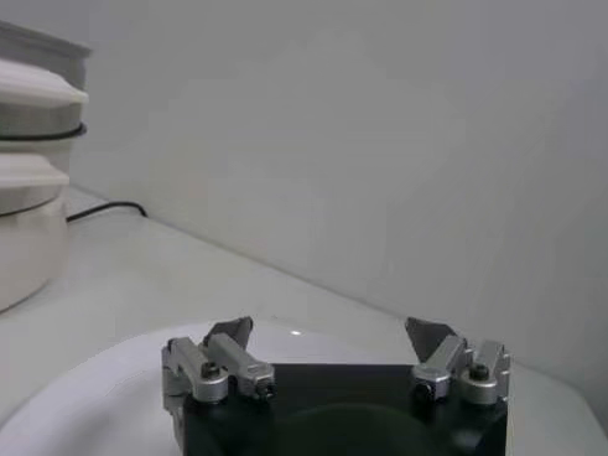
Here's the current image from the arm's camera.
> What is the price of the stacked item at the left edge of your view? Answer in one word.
Unknown
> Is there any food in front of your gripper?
No, none is visible.
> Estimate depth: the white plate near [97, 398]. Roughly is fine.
It's roughly 258 mm from the lens.
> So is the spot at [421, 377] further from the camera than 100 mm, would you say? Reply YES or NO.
YES
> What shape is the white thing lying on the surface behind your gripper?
It looks round, with a curved edge.
